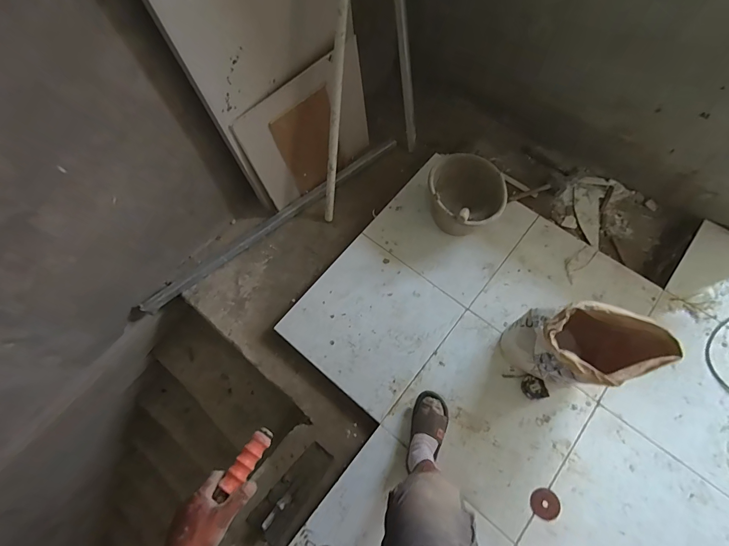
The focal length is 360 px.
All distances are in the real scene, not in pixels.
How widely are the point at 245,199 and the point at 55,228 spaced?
24.58 inches

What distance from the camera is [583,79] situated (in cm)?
139.7

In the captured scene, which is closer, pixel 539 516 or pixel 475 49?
pixel 539 516

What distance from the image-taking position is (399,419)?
1.189 m

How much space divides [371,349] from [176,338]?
3.353 ft

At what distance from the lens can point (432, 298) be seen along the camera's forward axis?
1345mm

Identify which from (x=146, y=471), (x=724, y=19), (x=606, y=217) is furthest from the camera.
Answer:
(x=146, y=471)

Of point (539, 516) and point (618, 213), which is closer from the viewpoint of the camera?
point (539, 516)

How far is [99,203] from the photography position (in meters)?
1.106

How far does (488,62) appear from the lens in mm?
1517

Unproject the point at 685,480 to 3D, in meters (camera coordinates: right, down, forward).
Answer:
(0.975, 0.632, 1.095)

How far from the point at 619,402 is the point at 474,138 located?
1.205 m

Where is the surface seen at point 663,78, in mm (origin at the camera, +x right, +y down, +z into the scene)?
(1031, -670, 1243)

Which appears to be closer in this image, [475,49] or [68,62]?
[68,62]

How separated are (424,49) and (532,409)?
148.0cm

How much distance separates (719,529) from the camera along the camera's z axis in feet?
3.429

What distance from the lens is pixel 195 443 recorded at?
1.732 meters

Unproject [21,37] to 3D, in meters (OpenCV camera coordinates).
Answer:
(-0.672, -0.462, 0.708)

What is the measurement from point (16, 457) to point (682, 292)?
2.615m

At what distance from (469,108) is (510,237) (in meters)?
0.649

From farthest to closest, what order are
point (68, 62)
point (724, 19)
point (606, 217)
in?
point (606, 217) → point (724, 19) → point (68, 62)

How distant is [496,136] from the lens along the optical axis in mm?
1639

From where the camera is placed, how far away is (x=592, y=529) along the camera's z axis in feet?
3.485
